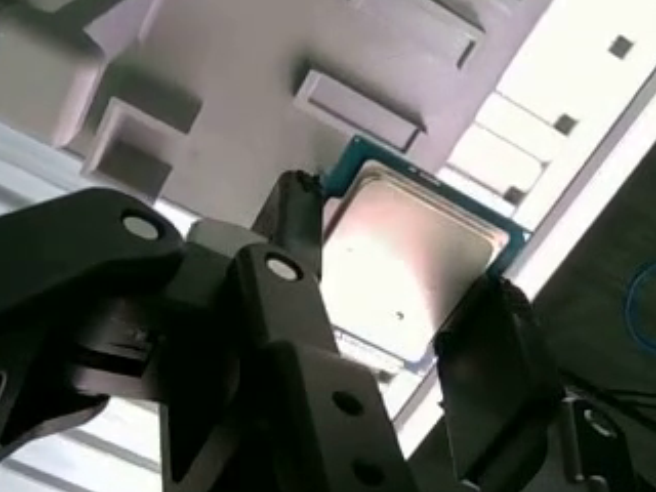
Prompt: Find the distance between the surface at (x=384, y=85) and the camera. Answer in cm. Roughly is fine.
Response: 36 centimetres

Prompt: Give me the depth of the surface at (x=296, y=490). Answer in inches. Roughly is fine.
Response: 3 inches

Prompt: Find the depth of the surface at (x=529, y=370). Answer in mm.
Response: 128 millimetres

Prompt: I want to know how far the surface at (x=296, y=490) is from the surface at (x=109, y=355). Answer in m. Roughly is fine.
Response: 0.04 metres

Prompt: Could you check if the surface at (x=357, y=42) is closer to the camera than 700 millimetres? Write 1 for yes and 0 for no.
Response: 1

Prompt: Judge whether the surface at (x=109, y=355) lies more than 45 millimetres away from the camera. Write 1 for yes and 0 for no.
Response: 1

